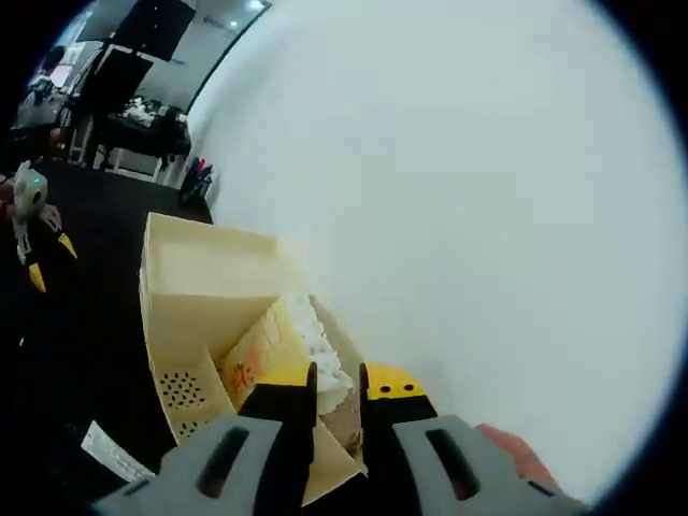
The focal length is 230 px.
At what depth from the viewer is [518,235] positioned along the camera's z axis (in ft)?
0.545

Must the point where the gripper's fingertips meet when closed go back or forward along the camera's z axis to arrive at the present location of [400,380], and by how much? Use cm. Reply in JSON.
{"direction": "back", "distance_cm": 4.2}

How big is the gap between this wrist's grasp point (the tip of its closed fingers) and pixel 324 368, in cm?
7.7

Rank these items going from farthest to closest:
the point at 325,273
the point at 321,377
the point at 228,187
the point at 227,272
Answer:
the point at 228,187 → the point at 325,273 → the point at 227,272 → the point at 321,377

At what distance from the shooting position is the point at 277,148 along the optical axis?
0.416 meters

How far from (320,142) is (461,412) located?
42.1 cm

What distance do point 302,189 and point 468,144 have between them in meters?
0.251

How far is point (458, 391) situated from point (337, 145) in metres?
0.359

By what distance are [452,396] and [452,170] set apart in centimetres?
23.9

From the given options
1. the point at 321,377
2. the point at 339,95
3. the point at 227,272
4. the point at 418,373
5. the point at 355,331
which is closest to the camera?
the point at 321,377

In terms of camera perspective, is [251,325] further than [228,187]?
No

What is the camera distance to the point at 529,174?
15.9 cm

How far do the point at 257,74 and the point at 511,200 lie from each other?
2.975 feet

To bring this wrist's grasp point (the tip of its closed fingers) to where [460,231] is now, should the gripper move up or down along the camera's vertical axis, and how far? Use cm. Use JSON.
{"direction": "up", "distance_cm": 8.1}

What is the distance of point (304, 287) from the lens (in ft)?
1.034

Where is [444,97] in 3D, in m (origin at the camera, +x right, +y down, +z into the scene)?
(0.133, -0.207, 0.218)

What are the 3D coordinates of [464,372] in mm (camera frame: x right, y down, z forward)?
(122, 114, 181)

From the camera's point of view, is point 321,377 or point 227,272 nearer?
point 321,377

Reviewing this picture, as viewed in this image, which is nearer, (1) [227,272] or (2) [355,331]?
(1) [227,272]

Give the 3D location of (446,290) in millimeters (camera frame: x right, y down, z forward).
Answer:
(104, 33, 206)

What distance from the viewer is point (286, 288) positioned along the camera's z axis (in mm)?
283

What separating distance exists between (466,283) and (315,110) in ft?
1.265

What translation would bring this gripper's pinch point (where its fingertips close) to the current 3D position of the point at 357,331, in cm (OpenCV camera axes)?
(0.8, 3.3, 13.5)

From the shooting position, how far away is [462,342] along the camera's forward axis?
0.188 m

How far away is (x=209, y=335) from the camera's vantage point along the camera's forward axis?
217 mm

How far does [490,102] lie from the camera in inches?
7.11

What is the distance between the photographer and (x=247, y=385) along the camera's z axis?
21.5cm
